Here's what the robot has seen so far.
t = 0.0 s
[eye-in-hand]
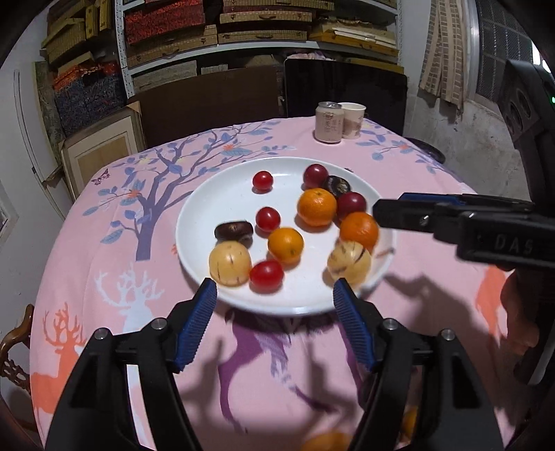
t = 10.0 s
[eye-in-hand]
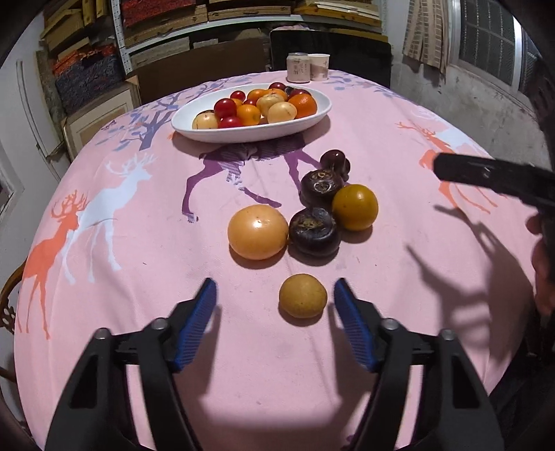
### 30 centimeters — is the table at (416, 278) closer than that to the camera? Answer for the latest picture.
Yes.

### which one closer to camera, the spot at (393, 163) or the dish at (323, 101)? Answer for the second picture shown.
spot at (393, 163)

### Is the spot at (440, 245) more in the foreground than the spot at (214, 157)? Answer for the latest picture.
Yes.

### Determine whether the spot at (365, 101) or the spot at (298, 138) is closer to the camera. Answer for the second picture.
spot at (298, 138)

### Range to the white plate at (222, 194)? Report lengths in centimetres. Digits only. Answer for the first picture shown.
29.7

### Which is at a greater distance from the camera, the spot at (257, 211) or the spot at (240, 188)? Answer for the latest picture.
spot at (240, 188)

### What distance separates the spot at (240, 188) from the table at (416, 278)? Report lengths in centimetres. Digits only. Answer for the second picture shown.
18.1

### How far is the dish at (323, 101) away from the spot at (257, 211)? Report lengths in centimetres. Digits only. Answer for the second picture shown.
26.3

